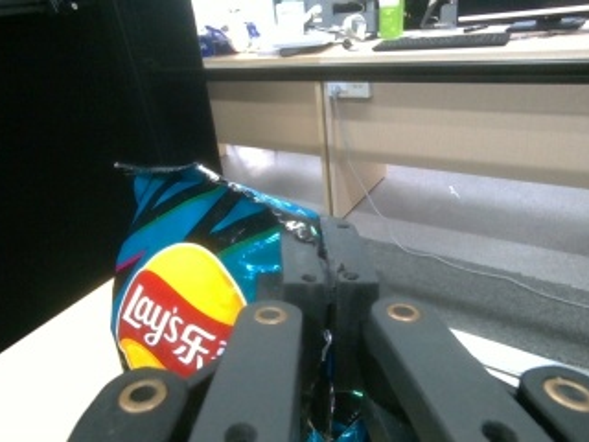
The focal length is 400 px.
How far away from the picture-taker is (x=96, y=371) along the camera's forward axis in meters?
0.440

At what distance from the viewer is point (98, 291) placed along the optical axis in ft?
1.848

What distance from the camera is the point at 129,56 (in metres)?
1.233

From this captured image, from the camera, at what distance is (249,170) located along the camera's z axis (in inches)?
99.48

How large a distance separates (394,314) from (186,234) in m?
0.096

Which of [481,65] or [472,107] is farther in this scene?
[472,107]

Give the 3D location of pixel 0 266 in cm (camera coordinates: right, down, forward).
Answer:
(-87.2, 13.4, 114.1)

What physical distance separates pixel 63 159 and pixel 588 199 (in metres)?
2.142

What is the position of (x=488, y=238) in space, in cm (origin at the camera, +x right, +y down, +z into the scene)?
(79.7, 7.2, 167.6)

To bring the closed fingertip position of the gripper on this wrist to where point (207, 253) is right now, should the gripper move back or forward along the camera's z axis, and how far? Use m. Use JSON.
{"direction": "forward", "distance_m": 0.024}

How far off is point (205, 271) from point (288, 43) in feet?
5.229

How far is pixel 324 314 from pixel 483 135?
1470 mm

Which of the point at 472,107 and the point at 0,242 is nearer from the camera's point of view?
the point at 0,242

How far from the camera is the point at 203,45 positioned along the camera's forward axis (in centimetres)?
173.7

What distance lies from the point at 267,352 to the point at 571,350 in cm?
144.3

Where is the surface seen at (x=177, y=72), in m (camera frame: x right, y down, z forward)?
(-0.366, -0.463, 1.235)

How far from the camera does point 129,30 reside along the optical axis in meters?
1.210

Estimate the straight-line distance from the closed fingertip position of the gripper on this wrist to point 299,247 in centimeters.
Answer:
1.3

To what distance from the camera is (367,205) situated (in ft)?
6.574

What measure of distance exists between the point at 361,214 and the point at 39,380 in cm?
163.0

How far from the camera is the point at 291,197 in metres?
2.143

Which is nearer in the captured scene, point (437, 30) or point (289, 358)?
point (289, 358)

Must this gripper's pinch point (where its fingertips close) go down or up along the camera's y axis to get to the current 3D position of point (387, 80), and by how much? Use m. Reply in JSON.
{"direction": "up", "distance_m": 0.341}

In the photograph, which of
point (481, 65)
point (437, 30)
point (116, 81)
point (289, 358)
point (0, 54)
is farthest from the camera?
point (437, 30)

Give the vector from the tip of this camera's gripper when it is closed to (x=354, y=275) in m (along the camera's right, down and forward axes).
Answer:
(0.008, 0.002, -0.028)

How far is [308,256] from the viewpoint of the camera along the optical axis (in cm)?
9.5

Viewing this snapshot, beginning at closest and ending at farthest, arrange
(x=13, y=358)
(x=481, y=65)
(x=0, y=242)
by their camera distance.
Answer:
(x=13, y=358) → (x=481, y=65) → (x=0, y=242)
